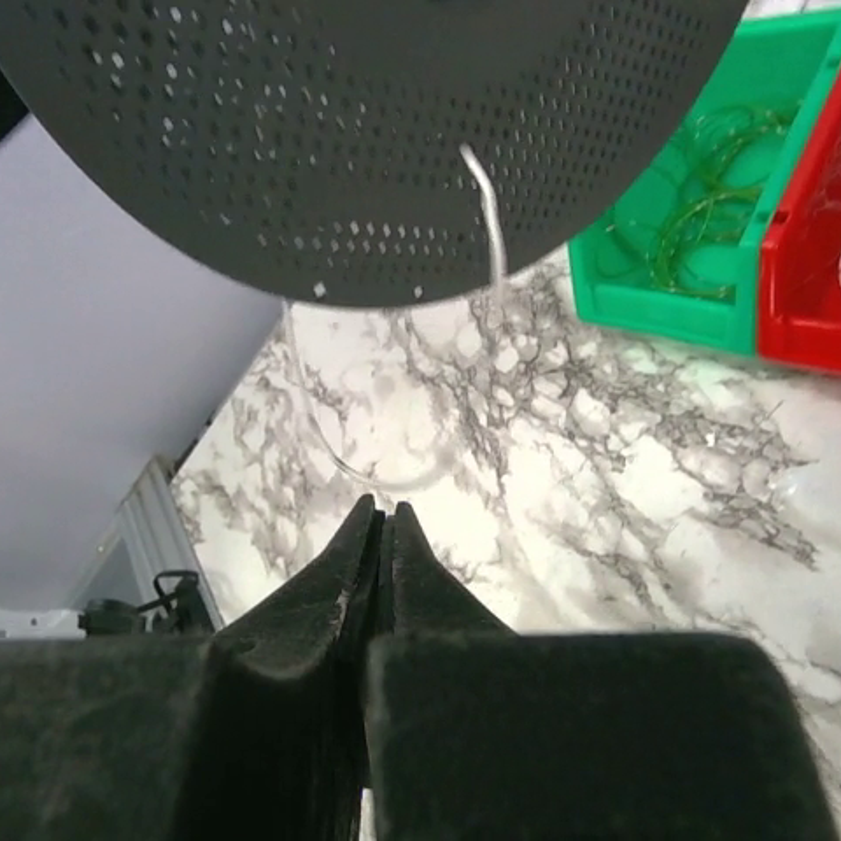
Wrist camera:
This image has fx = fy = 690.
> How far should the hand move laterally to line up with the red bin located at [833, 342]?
Something like 0.216 metres to the right.
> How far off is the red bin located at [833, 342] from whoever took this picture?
That's 0.342 metres.
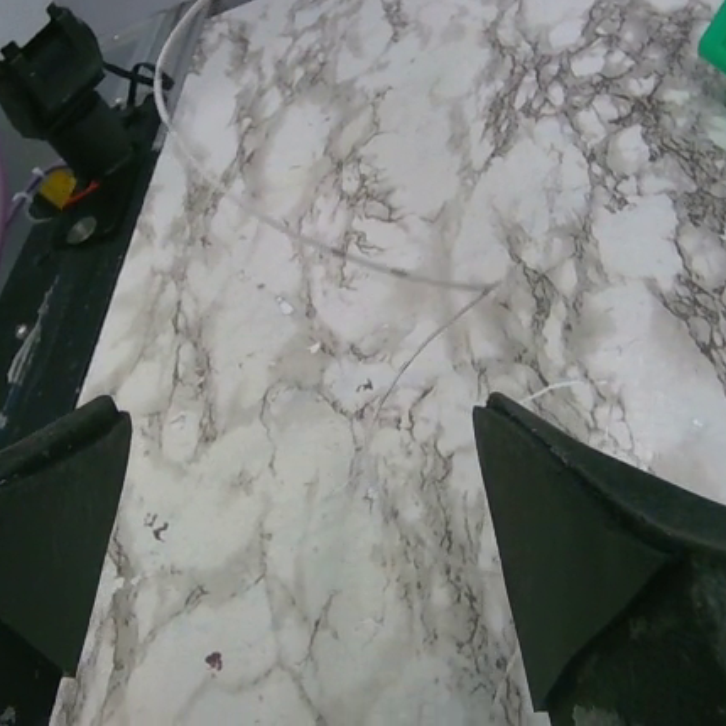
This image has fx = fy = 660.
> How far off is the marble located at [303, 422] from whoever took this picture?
That's 0.363 metres.
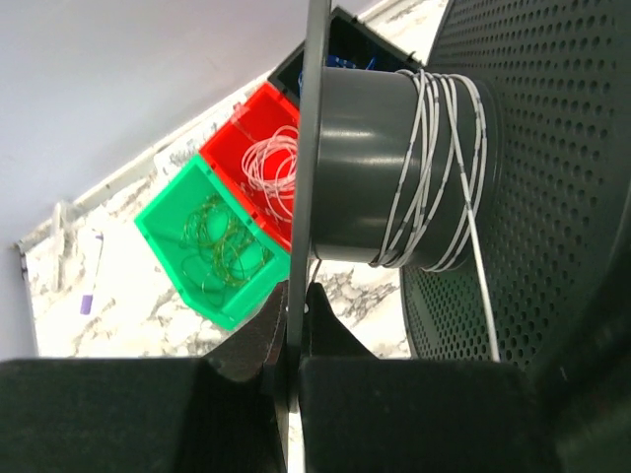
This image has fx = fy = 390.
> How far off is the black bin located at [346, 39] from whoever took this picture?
That's 0.465 metres.
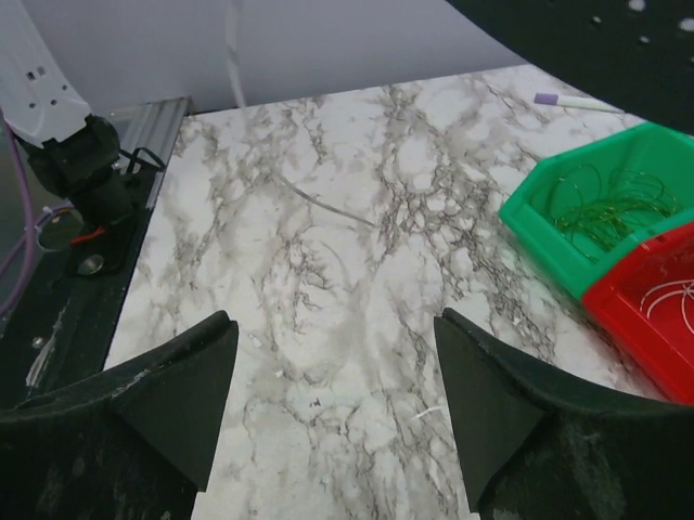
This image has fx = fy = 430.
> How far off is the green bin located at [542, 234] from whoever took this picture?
That's 0.401 metres.
